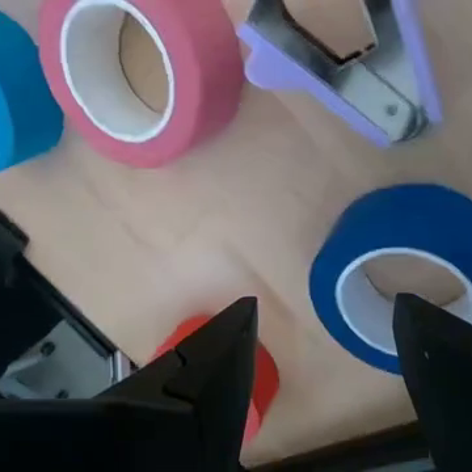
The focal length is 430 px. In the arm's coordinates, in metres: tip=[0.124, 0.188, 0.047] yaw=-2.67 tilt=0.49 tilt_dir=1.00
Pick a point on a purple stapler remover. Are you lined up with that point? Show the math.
Purple stapler remover: at (354, 66)
Spot straight below the gripper: (352, 261)
Offset right in the picture ≈ -0.008 m
Offset up in the picture ≈ 0.052 m
Picture right, in the arm's axes = (cos(yaw), sin(yaw)) = (cos(-2.67), sin(-2.67)) = (-0.891, -0.454)
Picture up, in the arm's axes = (-sin(yaw), cos(yaw)) = (0.454, -0.891)
Move = offset right · picture right + offset up · picture up = -0.008 · (-0.891, -0.454) + 0.052 · (0.454, -0.891) = (0.031, -0.043) m
Goal = tip + move = (0.124, 0.188) + (0.031, -0.043) = (0.155, 0.145) m
Length of the move = √(0.031² + (-0.043)²) = 0.053 m
Lined up (within 0.02 m)? 0.053 ≥ 0.02, so no
